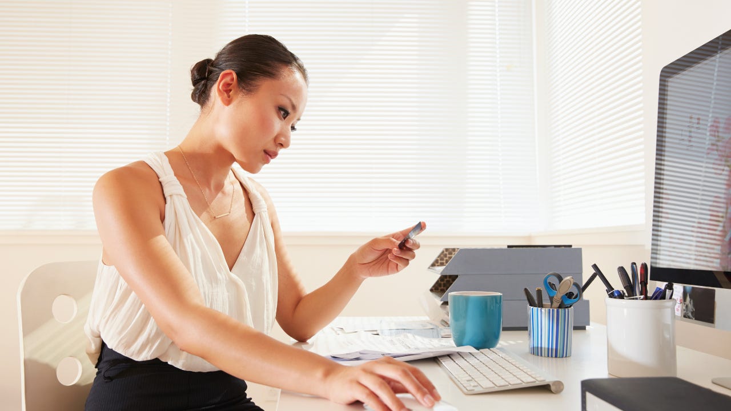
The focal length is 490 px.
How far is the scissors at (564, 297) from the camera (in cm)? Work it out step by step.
Opposite edges: (544, 287), (581, 287)
True span parallel to the image plane ≈ 6.8 cm
Span in the image = 581 - 544 = 37 px
Distance from the camera = focal length * true span / span in the image = 490 * 6.8 / 37 = 90.1 cm
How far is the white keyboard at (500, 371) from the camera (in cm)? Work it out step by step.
Opposite edges: (436, 360), (563, 388)
True span parallel to the image plane ≈ 18.3 cm
Span in the image = sqrt((563 - 436)^2 + (388 - 360)^2) = 130 px
Distance from the camera = focal length * true span / span in the image = 490 * 18.3 / 130 = 69.0 cm
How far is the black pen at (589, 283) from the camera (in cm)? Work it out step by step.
Opposite edges: (596, 273), (581, 291)
True span parallel to the image plane ≈ 4.7 cm
Span in the image = sqrt((596 - 581)^2 + (291 - 273)^2) = 23 px
Distance from the camera = focal length * true span / span in the image = 490 * 4.7 / 23 = 100.1 cm
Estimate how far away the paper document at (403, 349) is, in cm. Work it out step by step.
Opposite edges: (310, 345), (477, 350)
True span parallel to the image plane ≈ 30.1 cm
Span in the image = sqrt((477 - 310)^2 + (350 - 345)^2) = 167 px
Distance from the camera = focal length * true span / span in the image = 490 * 30.1 / 167 = 88.3 cm
